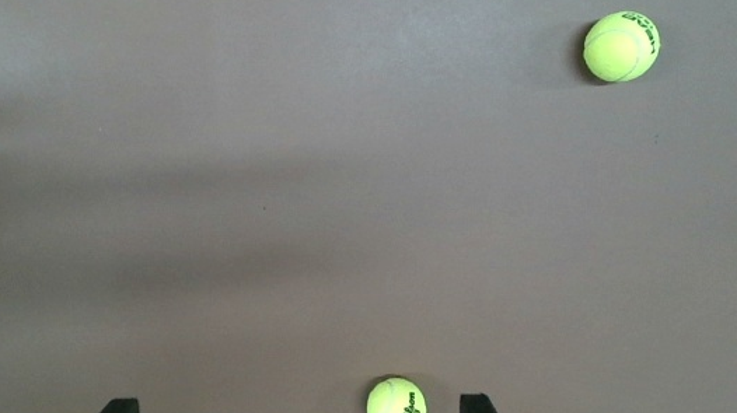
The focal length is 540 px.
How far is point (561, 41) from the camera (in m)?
0.560
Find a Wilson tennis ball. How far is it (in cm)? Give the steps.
Location: (395, 410)
Endpoints: (366, 410), (426, 410)
Size in pixels = 426 - 366 = 60 px
True size ≈ 6.8 cm
Depth = focal length * true size / size in pixels = 540 * 6.8 / 60 = 61.2 cm
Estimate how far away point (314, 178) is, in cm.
59.8
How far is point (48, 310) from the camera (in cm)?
64.0
